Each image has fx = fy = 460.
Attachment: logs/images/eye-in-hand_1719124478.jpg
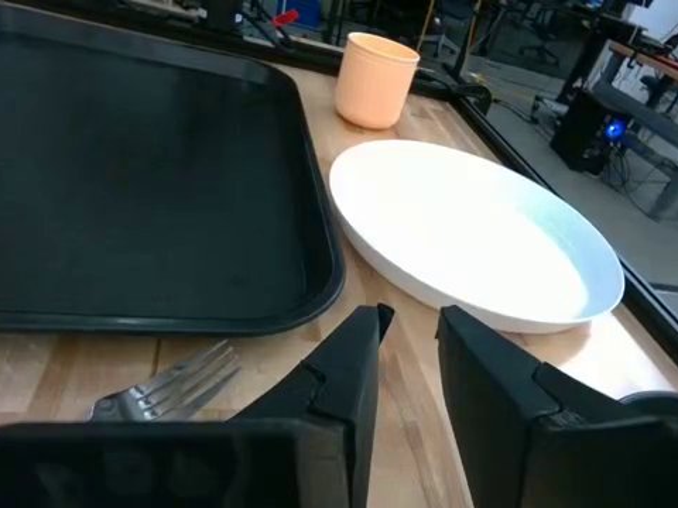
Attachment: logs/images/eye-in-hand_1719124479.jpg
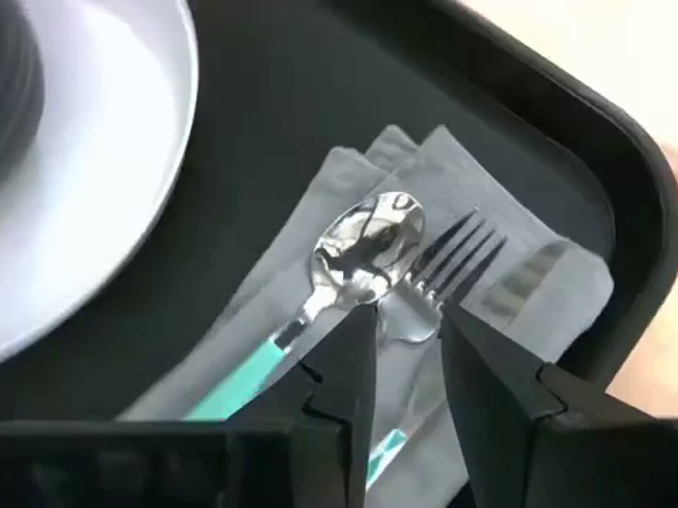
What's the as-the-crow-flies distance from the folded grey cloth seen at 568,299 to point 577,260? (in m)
0.019 meters.
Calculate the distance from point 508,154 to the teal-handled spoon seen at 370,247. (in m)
0.098 meters.
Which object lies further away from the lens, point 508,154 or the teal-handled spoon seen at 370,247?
Point 508,154.
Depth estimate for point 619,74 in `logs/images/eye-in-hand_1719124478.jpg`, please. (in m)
3.482 meters.
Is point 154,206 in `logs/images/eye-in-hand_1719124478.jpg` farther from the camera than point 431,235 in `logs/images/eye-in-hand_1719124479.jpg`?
Yes.
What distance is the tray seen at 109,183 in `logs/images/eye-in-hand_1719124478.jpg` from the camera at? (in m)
0.351 meters.
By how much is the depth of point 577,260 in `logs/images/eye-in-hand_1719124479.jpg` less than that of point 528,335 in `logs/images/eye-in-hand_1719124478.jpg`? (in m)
0.125 meters.
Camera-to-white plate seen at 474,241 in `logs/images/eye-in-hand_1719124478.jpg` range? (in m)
0.413 meters.
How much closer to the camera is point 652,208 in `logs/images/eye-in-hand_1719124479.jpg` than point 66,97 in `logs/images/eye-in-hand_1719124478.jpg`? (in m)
0.226 meters.
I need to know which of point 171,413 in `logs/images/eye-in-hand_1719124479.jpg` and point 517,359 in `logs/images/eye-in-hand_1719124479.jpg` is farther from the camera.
Point 171,413 in `logs/images/eye-in-hand_1719124479.jpg`.
